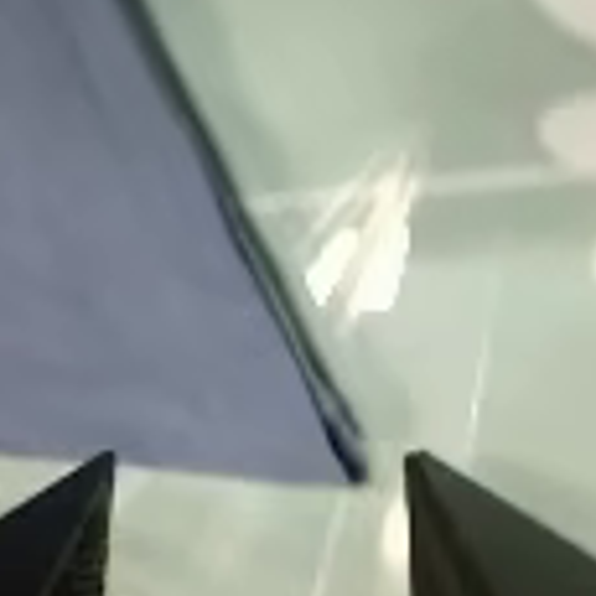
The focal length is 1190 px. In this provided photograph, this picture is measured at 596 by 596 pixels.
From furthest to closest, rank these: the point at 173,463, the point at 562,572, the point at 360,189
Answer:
the point at 173,463, the point at 360,189, the point at 562,572

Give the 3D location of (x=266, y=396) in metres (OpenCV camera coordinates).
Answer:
(-0.007, 0.021, 0.258)

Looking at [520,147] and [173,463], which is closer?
[520,147]

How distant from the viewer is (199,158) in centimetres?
21.6

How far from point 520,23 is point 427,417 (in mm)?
94

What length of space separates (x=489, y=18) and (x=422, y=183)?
3.5 centimetres

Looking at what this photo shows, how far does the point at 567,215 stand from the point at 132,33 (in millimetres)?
79

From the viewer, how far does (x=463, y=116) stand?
184 millimetres

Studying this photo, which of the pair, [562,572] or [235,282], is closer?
[562,572]

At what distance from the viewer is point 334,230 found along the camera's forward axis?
214 mm

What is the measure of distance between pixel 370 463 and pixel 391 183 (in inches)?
3.15

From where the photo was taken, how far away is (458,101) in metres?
0.182

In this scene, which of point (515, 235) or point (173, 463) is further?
point (173, 463)

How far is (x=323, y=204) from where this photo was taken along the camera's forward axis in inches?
8.29

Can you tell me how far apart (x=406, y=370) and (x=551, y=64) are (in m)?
0.079

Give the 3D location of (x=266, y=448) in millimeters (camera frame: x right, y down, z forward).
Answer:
(-7, 34, 272)

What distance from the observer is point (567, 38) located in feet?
0.547

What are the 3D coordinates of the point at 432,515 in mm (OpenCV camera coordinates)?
(20, 32, 177)

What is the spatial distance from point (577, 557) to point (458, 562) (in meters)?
0.018

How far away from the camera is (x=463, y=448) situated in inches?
9.43

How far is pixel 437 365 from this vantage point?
22.6 cm

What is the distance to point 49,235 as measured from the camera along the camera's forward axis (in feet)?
0.830

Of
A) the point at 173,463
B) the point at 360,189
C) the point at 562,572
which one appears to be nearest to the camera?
the point at 562,572
